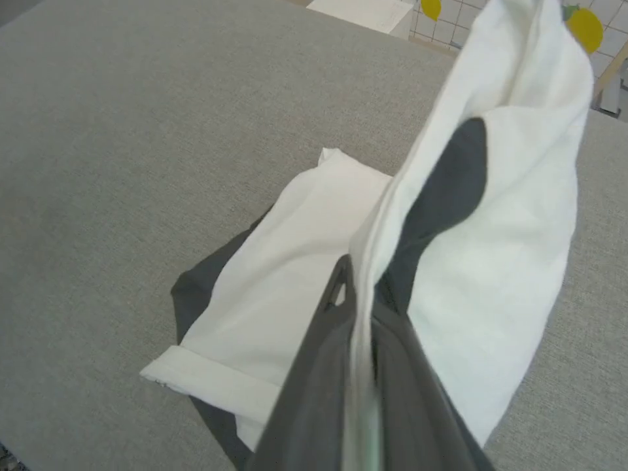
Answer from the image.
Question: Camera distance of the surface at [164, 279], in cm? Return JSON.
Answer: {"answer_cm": 23.2}

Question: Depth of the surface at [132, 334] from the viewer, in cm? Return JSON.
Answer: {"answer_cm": 21.9}

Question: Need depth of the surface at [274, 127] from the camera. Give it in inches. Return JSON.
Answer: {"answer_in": 11.1}

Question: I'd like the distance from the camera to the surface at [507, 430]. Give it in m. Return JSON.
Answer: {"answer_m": 0.171}

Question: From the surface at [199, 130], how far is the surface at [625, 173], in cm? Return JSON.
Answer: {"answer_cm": 36.8}

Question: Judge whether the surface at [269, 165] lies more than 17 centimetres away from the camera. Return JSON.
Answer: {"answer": true}

